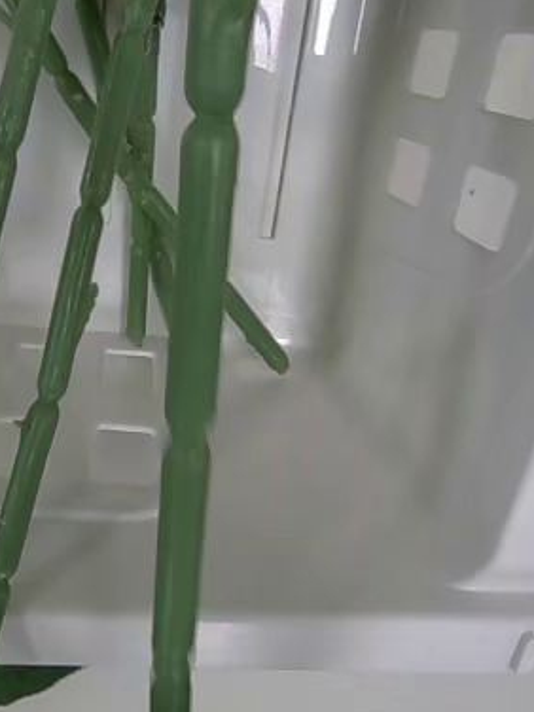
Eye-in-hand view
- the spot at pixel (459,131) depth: 17.3 centimetres.
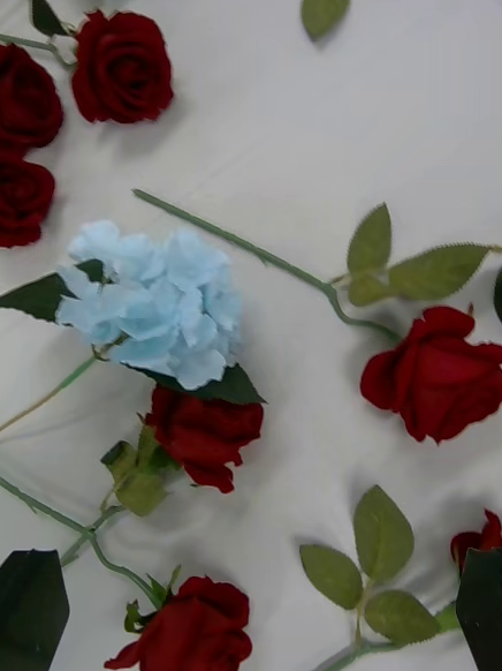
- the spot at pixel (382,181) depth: 37.1 centimetres.
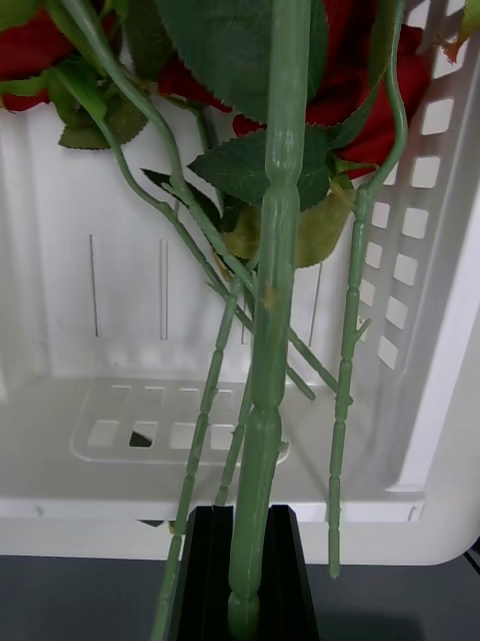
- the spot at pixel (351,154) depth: 19.8 centimetres.
